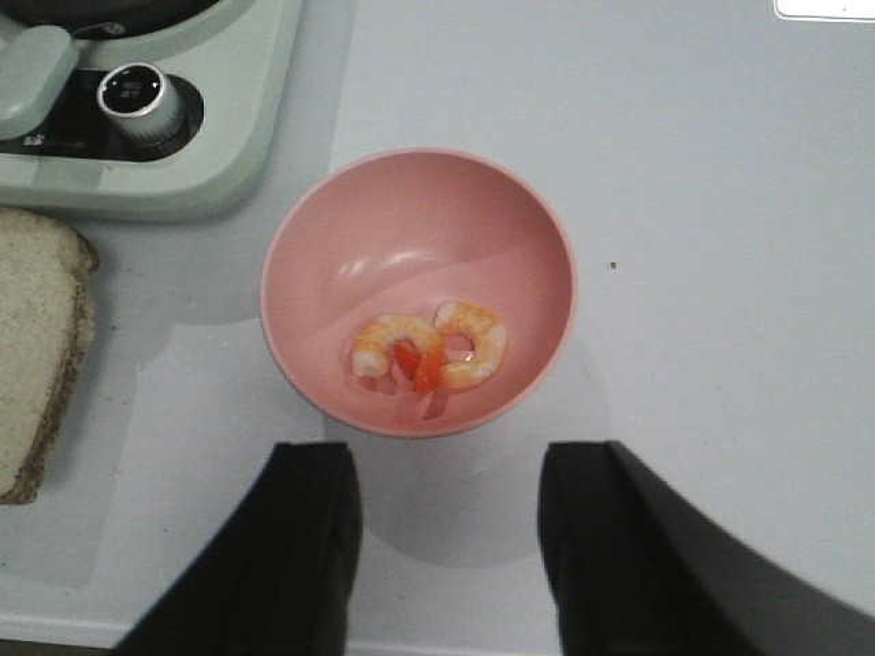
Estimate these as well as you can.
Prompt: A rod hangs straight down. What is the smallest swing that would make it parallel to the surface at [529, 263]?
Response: around 34 deg

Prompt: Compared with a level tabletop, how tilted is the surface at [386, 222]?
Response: around 60 deg

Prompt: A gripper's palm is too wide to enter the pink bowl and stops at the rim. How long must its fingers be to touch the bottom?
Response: around 5.0 cm

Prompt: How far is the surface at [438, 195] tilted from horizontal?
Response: around 63 deg

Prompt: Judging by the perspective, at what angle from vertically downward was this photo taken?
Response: around 21 deg

